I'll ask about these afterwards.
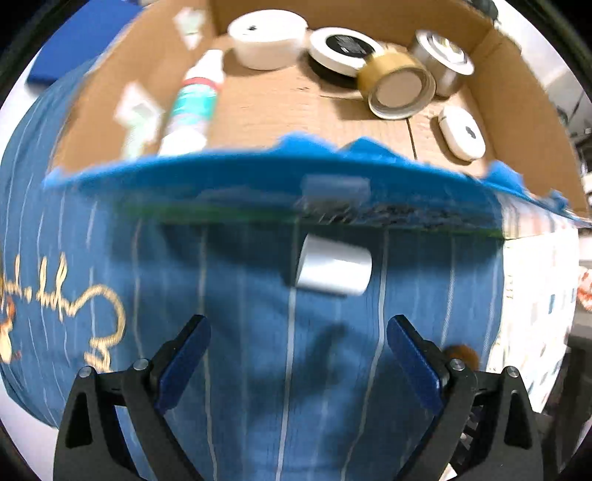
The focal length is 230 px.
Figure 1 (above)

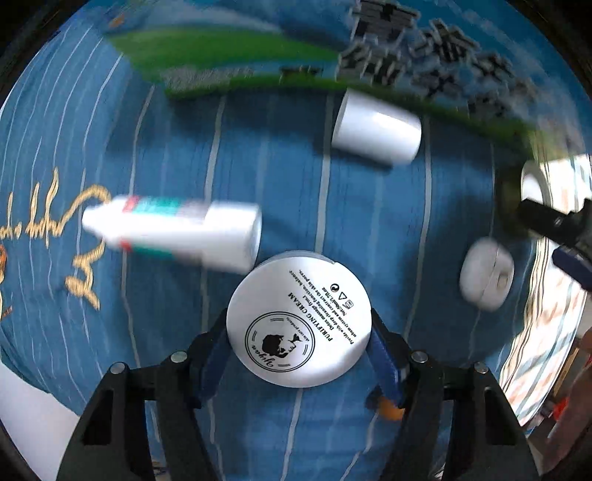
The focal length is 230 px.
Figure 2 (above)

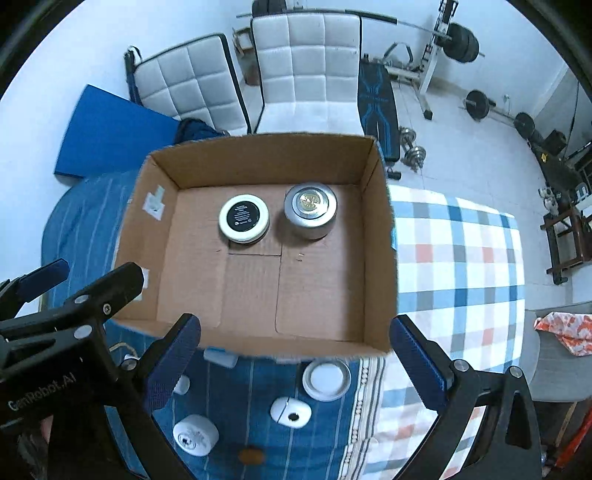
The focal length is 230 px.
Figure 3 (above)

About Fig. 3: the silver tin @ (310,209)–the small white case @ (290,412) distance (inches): 11
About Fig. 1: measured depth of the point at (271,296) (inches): 6
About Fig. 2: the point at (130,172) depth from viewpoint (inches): 4
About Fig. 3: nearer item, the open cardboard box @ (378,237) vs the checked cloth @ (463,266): open cardboard box
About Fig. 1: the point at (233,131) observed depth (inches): 6
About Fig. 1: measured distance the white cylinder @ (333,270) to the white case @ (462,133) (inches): 7
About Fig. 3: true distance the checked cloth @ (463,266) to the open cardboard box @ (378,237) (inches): 7
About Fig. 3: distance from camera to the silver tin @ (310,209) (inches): 11
